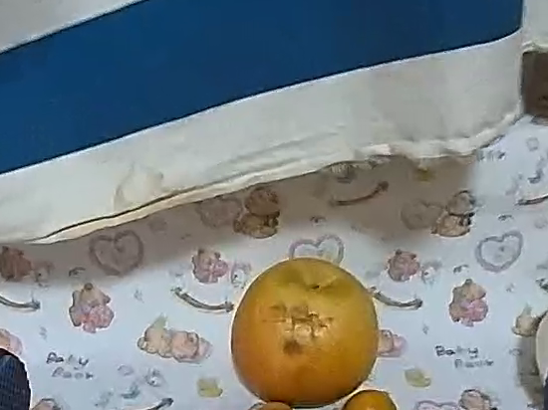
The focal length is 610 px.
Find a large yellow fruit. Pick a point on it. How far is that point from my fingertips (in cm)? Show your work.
Where the fingertips would meet: pixel (280, 335), depth ≈ 13.1 cm
Large yellow fruit: pixel (304, 336), depth ≈ 32.0 cm
Ahead = object depth − fingertip depth = 32.0 − 13.1 = 18.9 cm
Right of the fingertips ≈ 1.2 cm
Down from the fingertips ≈ 5.1 cm
Straight-line distance = √(ahead² + right² + down²) = √(18.9² + 1.2² + 5.1²) = 19.6 cm
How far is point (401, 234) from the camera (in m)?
0.40
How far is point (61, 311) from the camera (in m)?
0.39
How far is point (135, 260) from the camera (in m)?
0.39
